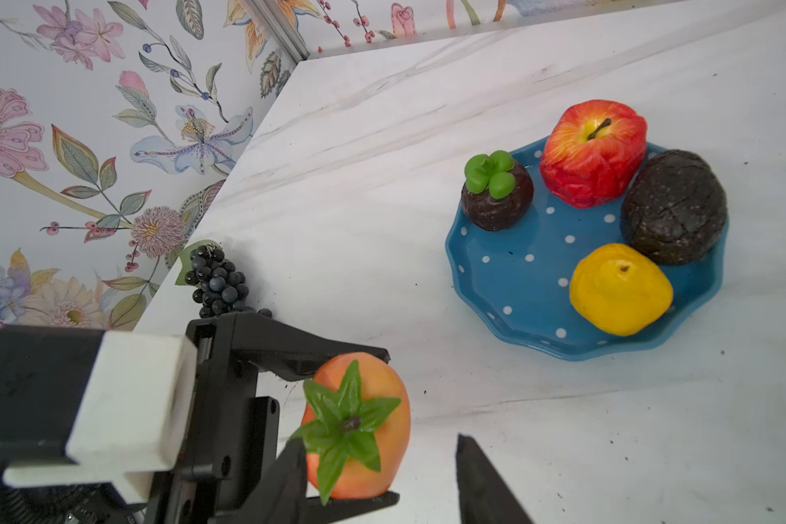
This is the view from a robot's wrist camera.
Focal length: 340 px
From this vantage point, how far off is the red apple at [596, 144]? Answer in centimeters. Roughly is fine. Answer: roughly 25 cm
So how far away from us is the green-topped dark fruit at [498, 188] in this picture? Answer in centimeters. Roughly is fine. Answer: roughly 28 cm
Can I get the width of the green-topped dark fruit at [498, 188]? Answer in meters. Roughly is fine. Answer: roughly 0.06 m
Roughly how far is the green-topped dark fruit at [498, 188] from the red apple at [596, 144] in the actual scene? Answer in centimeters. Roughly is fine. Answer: roughly 7 cm
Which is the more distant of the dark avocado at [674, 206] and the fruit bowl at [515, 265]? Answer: the fruit bowl
